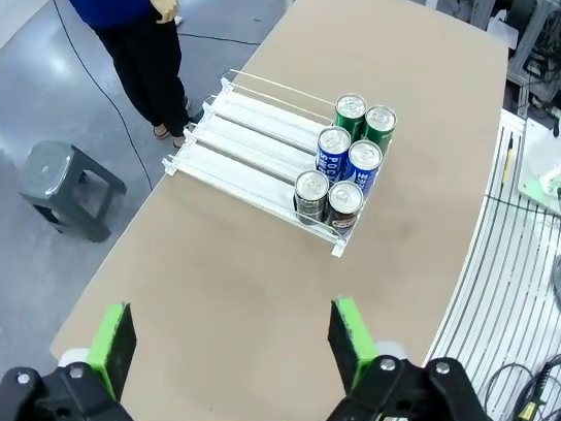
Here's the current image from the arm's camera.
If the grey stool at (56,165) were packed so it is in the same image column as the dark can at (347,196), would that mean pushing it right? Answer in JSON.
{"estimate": "yes"}

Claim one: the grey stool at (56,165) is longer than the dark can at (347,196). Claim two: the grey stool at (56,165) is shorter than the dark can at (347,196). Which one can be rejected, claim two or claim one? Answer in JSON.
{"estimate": "claim two"}

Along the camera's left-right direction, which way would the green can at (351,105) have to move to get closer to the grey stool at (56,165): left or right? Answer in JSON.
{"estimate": "left"}

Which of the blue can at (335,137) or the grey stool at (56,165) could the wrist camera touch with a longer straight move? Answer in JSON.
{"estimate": "the grey stool"}

